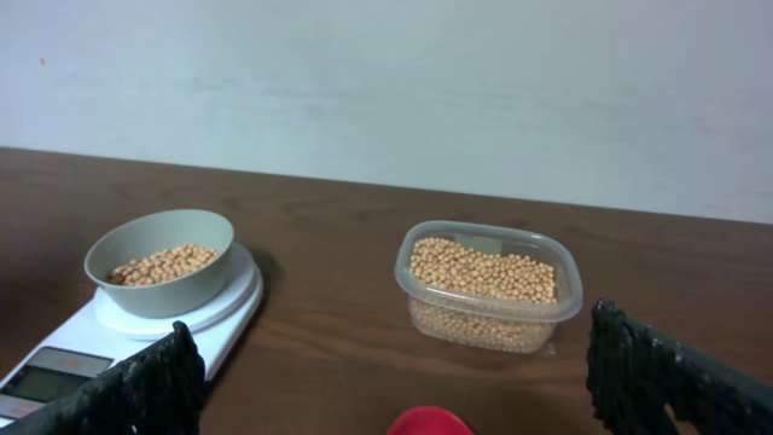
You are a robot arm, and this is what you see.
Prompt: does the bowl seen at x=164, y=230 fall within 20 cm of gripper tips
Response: Nope

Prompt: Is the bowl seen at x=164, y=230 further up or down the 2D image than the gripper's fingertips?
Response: Up

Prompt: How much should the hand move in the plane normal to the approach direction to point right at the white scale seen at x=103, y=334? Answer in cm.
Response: Left 24.3 cm, down 16.2 cm

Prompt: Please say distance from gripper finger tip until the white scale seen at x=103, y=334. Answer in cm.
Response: 34.8 cm

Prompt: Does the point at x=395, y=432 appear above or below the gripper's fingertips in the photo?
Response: Below

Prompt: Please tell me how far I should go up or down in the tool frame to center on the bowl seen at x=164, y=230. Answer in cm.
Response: Down 10.6 cm

